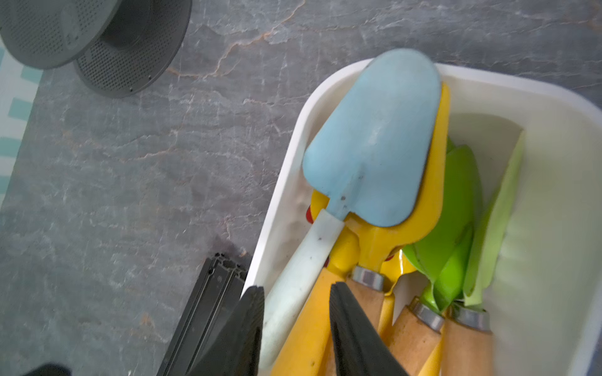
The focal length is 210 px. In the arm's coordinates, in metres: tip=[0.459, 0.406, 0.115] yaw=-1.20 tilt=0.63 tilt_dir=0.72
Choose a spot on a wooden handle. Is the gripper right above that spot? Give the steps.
Wooden handle: pixel (467, 359)
Going straight down, the gripper lands at: (312, 276)
Gap right in the picture: about 0.086 m
Gap up in the picture: about -0.036 m
Picture right, in the arm's axes = (cos(yaw), sin(yaw)) = (cos(-1.20), sin(-1.20)) = (0.362, -0.932)
Picture up, in the arm's axes = (-sin(yaw), cos(yaw)) = (0.932, 0.362)
Move = gap right * picture right + gap up * picture up = 0.086 * (0.362, -0.932) + (-0.036) * (0.932, 0.362) = (-0.002, -0.093) m
Goal = tip + move = (0.459, 0.406) + (-0.002, -0.093) = (0.457, 0.313) m
Distance to move = sqrt((-0.002)^2 + (-0.093)^2) = 0.093 m
Lined up (within 0.02 m)? 0.093 >= 0.02, so no
